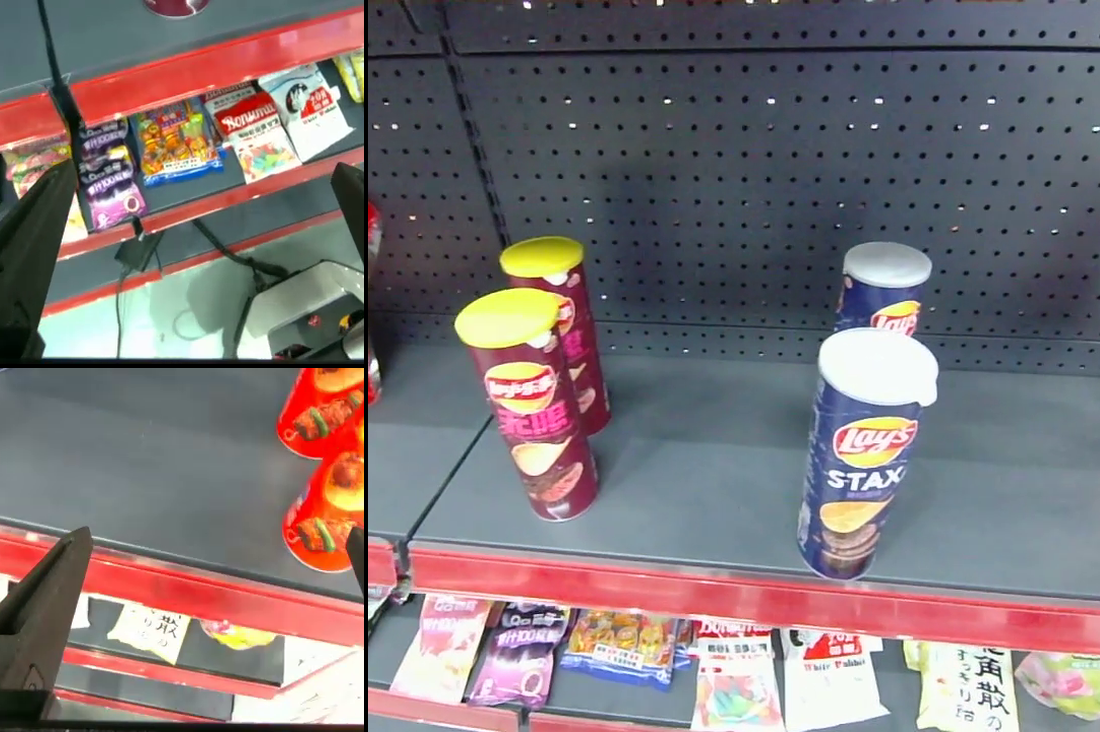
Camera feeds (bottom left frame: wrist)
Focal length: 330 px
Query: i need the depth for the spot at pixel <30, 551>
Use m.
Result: It's roughly 0.240m from the lens.
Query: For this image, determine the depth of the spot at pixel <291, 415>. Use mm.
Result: Estimated at 292mm.
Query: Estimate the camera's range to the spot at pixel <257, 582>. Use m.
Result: Maybe 0.238m.
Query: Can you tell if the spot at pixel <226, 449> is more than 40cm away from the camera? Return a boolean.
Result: false
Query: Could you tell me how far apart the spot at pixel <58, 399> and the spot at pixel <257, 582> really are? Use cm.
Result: ~24.8cm
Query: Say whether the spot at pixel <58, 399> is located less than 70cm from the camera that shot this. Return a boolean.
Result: true
